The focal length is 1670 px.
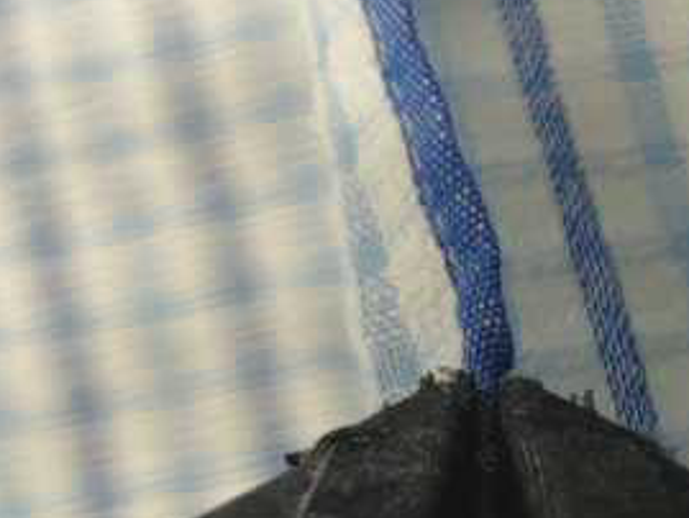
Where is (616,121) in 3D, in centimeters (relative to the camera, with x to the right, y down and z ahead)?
(3.8, -1.9, 23.3)

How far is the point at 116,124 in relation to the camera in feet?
0.827

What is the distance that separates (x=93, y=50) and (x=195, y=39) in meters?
0.016

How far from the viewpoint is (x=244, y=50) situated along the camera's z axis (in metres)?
0.249

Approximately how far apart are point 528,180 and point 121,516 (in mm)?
75

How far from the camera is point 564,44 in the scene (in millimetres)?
237

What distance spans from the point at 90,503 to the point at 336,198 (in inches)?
2.22

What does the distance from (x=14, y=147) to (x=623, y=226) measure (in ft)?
0.303

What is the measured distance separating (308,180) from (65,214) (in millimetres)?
37

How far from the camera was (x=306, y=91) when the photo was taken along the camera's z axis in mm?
246

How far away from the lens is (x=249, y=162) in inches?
9.67

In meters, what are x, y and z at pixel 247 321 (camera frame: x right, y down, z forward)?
(-0.014, 0.009, 0.241)

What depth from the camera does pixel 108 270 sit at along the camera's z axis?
24.8 cm

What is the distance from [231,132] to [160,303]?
0.027 m

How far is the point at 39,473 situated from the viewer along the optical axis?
0.802 ft

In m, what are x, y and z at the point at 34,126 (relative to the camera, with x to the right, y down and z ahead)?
(-0.046, -0.020, 0.255)

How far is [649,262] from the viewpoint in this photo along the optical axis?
22.8 centimetres

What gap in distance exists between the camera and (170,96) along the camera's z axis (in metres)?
0.251
